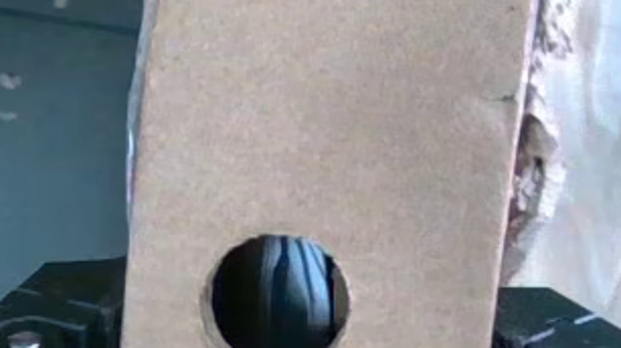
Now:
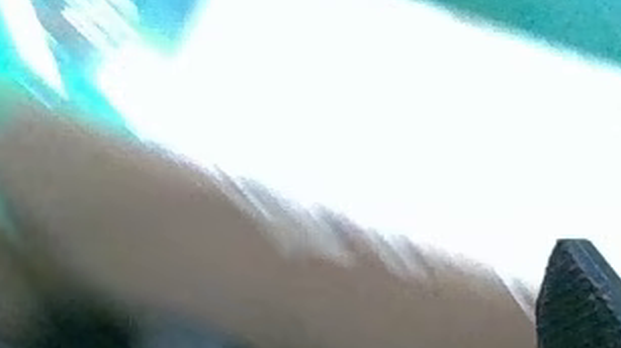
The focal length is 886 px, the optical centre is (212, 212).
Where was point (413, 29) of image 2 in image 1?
out of view
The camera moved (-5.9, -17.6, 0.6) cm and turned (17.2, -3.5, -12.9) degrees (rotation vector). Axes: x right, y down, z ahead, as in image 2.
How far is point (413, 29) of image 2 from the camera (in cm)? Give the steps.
Same point in image 1: out of view, so can't triangulate
Depth by eye ≈ 47.1 cm
